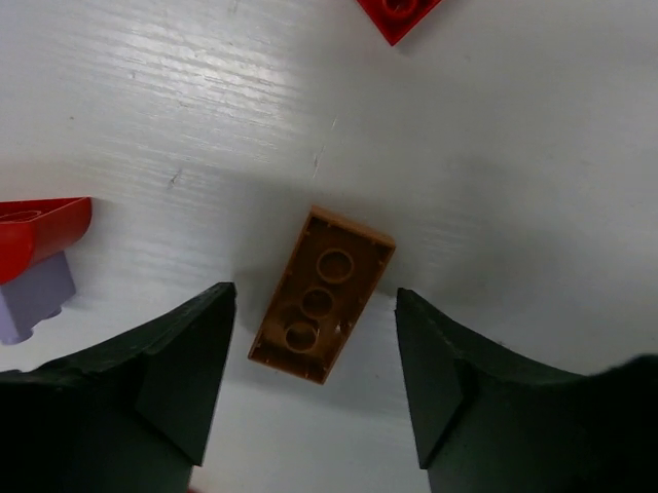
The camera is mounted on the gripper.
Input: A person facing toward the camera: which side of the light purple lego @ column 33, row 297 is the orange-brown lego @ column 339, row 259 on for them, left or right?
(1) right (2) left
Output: (2) left
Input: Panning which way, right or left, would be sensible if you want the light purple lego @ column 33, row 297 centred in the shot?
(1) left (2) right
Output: (1) left
